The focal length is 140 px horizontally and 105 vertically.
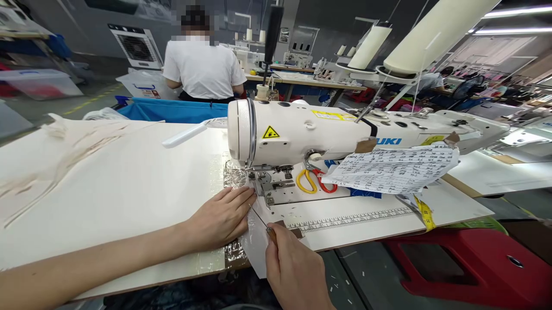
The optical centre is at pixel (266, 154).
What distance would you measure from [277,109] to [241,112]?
0.145 ft

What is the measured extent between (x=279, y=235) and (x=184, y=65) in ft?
3.546

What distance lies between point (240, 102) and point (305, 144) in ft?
0.348

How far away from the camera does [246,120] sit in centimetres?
15.6

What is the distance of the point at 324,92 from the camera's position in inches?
68.56

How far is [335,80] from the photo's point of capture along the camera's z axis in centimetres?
153.3

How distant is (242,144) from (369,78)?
531 mm

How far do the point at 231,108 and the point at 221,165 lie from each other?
0.256 meters

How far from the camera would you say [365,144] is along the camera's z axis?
0.198 meters

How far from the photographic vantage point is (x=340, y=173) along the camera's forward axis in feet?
0.871

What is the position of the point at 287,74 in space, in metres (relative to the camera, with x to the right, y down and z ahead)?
(0.216, -1.118, 1.432)

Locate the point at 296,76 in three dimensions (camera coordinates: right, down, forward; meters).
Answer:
(0.319, -1.120, 1.466)

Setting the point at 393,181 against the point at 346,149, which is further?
the point at 393,181

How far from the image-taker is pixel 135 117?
67.6cm

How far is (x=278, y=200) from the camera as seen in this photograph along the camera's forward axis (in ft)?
1.030

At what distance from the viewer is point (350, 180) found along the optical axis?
29.2 cm

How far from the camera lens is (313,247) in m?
0.250

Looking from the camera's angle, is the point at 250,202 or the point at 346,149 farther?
the point at 250,202

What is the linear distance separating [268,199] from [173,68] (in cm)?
107.5

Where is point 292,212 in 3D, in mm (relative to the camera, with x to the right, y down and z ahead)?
(55, 164, 297)
